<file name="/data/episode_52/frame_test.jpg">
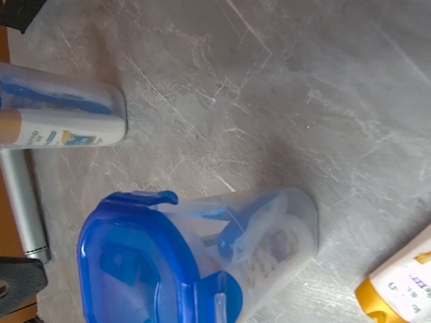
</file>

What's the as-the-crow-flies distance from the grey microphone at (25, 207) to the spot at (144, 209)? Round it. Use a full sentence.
The straight-line distance between the grey microphone at (25, 207) and the spot at (144, 209) is 48 cm.
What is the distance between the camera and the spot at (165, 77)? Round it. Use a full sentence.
Measured from the camera, the spot at (165, 77) is 34 cm away.
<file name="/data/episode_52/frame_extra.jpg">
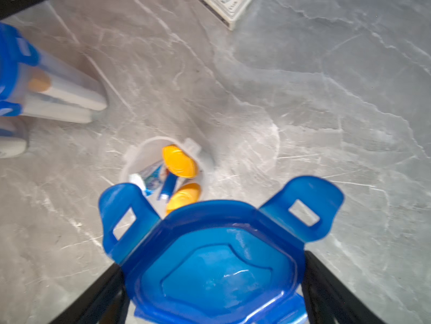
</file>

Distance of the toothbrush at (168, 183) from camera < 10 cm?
No.
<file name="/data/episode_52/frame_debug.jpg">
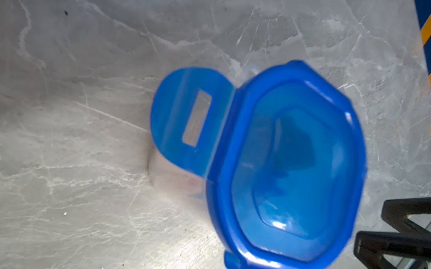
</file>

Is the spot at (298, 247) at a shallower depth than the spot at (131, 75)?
Yes.
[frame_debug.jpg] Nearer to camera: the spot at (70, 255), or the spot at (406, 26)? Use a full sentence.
The spot at (70, 255) and the spot at (406, 26) differ in depth, and the closer of them is the spot at (70, 255).
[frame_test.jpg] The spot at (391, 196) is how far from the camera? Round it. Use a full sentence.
The distance from the camera to the spot at (391, 196) is 19 cm.
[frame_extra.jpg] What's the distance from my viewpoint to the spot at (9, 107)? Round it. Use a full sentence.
The estimated depth of the spot at (9, 107) from the camera is 18 cm.
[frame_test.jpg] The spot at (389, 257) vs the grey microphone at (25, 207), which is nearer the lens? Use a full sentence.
Looking at the spot at (389, 257) and the grey microphone at (25, 207), what sits nearer the lens is the spot at (389, 257).
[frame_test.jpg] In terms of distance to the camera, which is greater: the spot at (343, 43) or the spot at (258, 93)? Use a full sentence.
Comparing how far the spot at (343, 43) and the spot at (258, 93) are from the camera, the farther is the spot at (258, 93).
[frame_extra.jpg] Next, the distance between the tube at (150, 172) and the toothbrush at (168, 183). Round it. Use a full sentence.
The tube at (150, 172) and the toothbrush at (168, 183) are 2 cm apart.
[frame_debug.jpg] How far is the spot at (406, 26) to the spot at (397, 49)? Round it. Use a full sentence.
From the spot at (406, 26) to the spot at (397, 49) it is 5 cm.
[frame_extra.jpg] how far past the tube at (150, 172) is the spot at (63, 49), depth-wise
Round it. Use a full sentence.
The range offset of the spot at (63, 49) beyond the tube at (150, 172) is 11 cm.
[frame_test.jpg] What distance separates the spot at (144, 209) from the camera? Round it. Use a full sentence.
The camera sees the spot at (144, 209) at a depth of 14 cm.
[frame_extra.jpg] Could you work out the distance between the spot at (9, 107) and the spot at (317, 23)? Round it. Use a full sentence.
The segment joining the spot at (9, 107) and the spot at (317, 23) has a length of 40 cm.
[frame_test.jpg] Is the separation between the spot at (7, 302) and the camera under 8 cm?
No.
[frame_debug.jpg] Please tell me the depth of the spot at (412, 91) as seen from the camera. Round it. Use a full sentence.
Measured from the camera, the spot at (412, 91) is 41 cm away.
